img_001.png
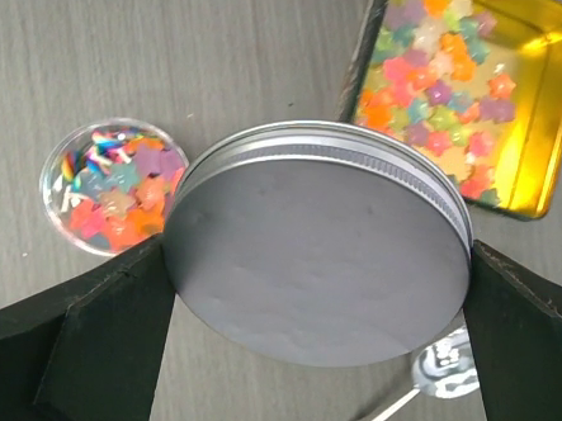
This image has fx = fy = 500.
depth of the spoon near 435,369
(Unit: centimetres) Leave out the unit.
37.1

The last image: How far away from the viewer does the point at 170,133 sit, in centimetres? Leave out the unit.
36.0

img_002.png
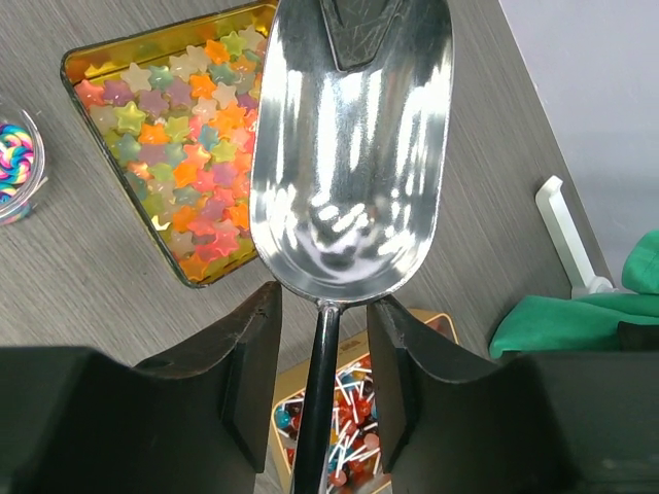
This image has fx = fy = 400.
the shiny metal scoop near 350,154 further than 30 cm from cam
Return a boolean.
False

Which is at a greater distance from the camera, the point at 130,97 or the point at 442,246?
point at 442,246

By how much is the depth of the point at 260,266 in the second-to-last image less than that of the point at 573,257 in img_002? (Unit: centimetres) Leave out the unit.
40.0

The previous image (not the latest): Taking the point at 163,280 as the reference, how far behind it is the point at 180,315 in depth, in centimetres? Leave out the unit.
23.3

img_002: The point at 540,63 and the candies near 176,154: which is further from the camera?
point at 540,63

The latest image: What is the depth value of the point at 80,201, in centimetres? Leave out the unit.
28.8

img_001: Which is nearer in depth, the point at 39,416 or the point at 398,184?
point at 39,416

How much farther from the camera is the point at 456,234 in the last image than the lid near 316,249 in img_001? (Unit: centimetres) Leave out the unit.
33.5

